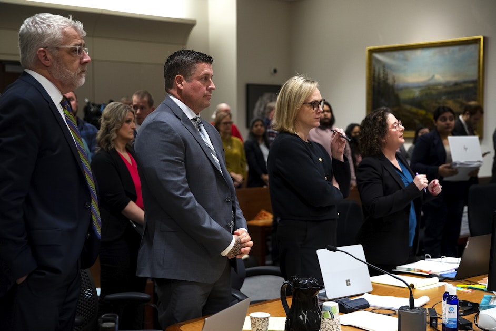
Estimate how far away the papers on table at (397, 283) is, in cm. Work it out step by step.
Endpoints: (370, 278), (438, 282)
Physical span ≈ 30.5 cm
Apparent span = sqrt((438 - 370)^2 + (282 - 278)^2) = 68 px
Focal length ≈ 560 px
Depth = focal length * physical span / apparent span = 560 * 30.5 / 68 = 251.2 cm
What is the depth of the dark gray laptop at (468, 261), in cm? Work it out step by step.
Endpoints: (442, 273), (487, 273)
Physical span ≈ 20.1 cm
Apparent span = 487 - 442 = 45 px
Depth = focal length * physical span / apparent span = 560 * 20.1 / 45 = 250.1 cm
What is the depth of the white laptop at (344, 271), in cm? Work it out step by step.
Endpoints: (338, 247), (349, 296)
Physical span ≈ 20.3 cm
Apparent span = sqrt((349 - 338)^2 + (296 - 247)^2) = 50 px
Depth = focal length * physical span / apparent span = 560 * 20.3 / 50 = 227.4 cm
